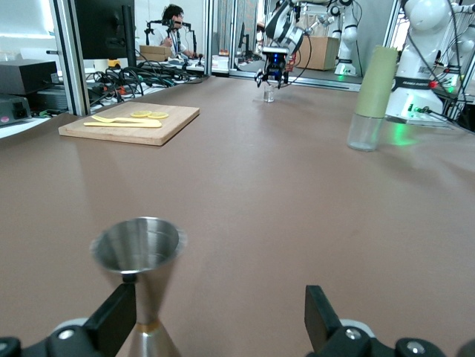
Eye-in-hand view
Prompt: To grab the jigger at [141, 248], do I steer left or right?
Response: left

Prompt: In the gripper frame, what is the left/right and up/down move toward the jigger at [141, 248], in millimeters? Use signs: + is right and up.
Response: [-48, 22]

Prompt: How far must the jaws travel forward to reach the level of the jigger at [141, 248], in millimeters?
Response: 6

